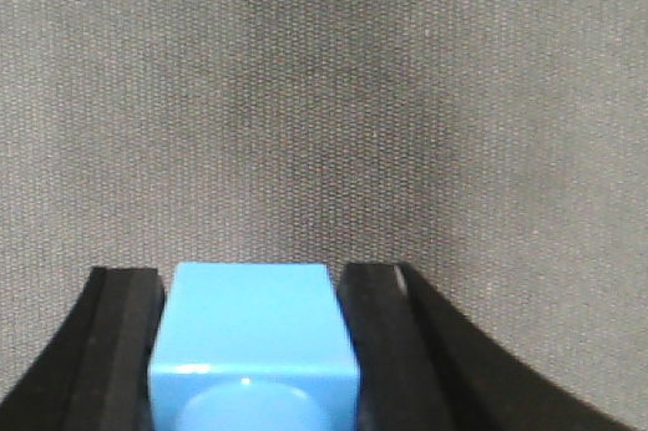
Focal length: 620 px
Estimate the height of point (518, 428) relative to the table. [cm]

14.1 cm

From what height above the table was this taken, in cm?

20.5 cm

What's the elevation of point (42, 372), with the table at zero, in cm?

12.7 cm

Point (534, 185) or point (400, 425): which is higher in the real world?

point (400, 425)

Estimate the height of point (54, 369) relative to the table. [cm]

12.6 cm

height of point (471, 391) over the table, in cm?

13.3 cm

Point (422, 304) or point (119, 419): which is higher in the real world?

point (119, 419)

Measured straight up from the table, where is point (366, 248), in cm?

0.0 cm

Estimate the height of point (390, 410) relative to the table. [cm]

13.1 cm

